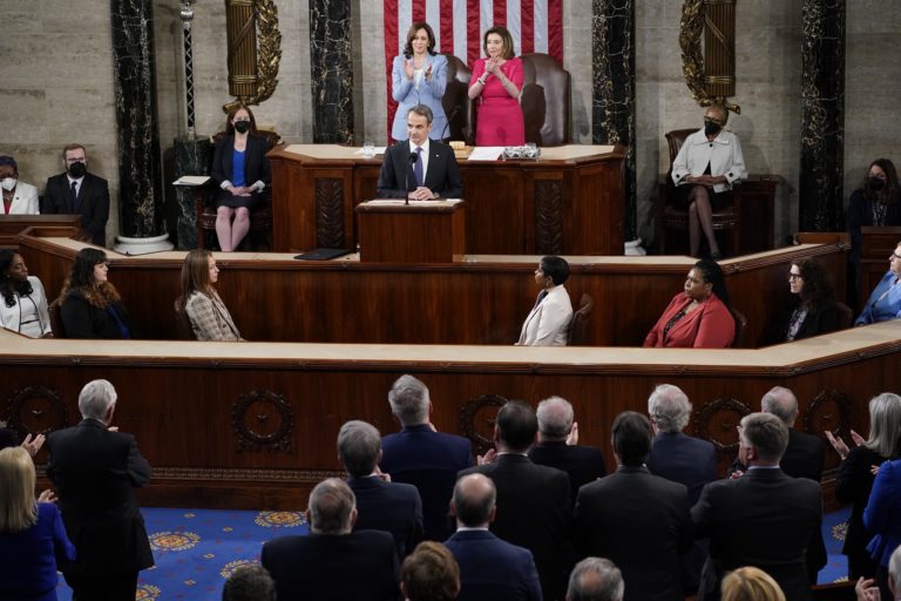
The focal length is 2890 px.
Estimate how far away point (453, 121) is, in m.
27.547
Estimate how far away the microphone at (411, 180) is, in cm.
2055.5
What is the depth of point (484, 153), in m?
23.164
